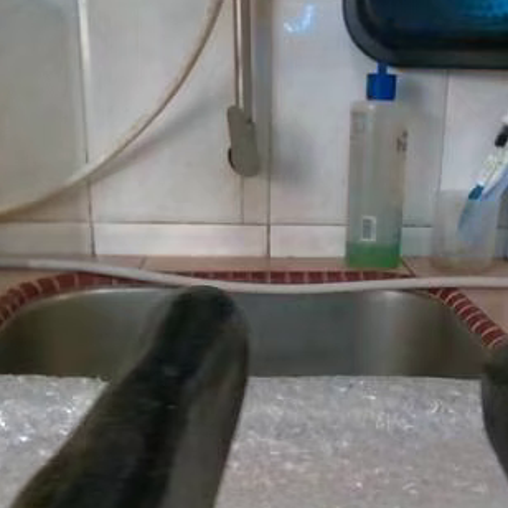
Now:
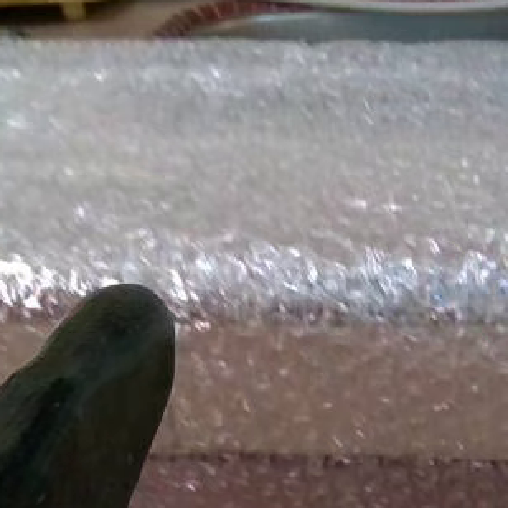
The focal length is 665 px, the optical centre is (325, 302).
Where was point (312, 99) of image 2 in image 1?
hidden
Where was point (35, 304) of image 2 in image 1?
out of view
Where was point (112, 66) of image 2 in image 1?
out of view
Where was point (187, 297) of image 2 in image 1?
out of view
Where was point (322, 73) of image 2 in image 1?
hidden
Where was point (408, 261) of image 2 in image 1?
out of view
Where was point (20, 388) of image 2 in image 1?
on the gripper
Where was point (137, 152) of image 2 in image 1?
out of view
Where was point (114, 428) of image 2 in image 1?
on the gripper
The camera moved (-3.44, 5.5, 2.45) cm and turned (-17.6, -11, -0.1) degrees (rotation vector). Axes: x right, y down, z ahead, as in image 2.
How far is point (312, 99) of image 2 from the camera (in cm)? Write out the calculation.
In image 1: hidden, so can't triangulate
Estimated depth ~ 27.3 cm
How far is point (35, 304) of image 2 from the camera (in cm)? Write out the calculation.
In image 1: out of view, so can't triangulate
Estimated depth ~ 22.0 cm
